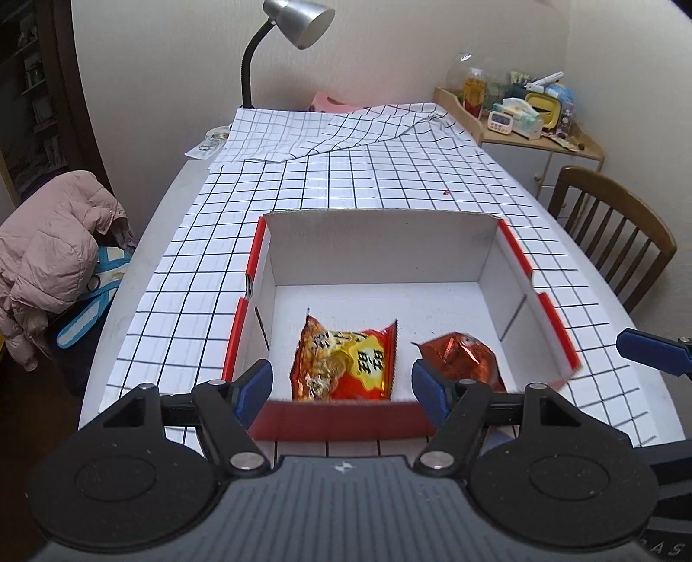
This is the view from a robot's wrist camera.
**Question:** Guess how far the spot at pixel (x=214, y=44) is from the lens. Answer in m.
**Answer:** Close to 0.737 m.

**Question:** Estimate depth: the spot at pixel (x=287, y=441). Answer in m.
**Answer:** Around 0.271 m.

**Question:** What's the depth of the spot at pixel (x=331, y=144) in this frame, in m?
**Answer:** Maybe 0.731 m.

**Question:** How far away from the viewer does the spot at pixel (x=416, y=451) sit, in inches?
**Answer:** About 10.5 in from the camera.

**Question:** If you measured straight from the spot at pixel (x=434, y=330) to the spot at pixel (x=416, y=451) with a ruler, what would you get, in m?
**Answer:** It comes to 0.145 m.

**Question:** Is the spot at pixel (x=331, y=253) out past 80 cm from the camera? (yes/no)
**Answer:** No.

